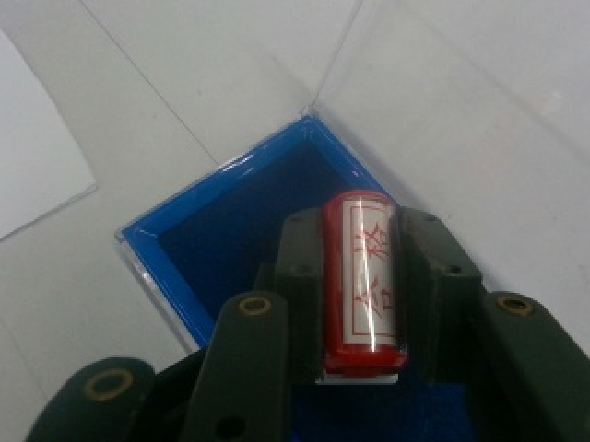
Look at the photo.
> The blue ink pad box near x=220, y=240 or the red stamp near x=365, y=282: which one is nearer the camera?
red stamp
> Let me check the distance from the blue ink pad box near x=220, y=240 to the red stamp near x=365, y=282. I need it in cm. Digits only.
7.7
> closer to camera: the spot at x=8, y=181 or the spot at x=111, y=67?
spot at x=8, y=181
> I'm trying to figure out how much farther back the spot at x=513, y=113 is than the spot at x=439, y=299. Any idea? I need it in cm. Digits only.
11.8
